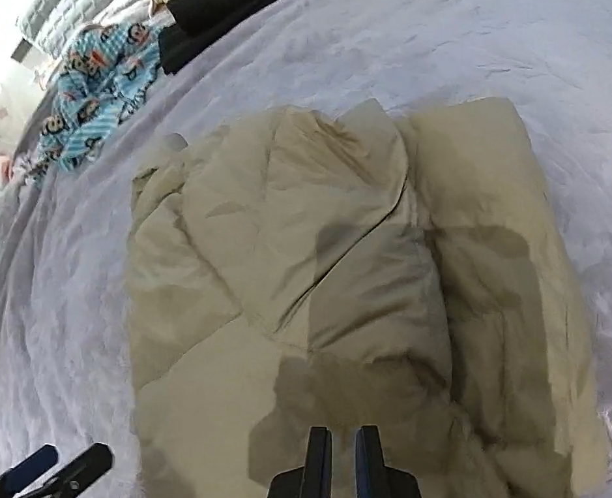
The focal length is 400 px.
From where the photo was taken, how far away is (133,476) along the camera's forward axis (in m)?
0.345

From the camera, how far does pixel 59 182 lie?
0.803m

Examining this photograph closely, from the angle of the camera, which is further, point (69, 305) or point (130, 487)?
point (69, 305)

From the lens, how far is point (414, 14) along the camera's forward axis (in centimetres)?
41.9

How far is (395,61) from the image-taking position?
392 mm

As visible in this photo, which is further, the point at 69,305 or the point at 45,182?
the point at 45,182

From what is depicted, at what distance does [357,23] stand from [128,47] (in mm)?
588

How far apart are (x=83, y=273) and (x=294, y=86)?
411 millimetres

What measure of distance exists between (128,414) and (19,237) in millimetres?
738

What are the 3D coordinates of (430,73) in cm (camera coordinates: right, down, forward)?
(11.8, -18.2, 36.1)

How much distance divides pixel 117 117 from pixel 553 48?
0.697 meters

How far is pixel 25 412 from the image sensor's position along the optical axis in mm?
534

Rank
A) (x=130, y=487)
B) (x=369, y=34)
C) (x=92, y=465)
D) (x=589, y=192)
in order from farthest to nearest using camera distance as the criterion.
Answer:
(x=369, y=34), (x=130, y=487), (x=589, y=192), (x=92, y=465)

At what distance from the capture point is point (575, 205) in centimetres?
22.9

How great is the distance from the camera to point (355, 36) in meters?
0.449

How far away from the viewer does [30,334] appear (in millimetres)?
612

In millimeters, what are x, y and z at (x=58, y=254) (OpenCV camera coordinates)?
(-466, -14, 650)

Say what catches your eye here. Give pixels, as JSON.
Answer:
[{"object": "folded tan jacket", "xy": [350, 312]}]
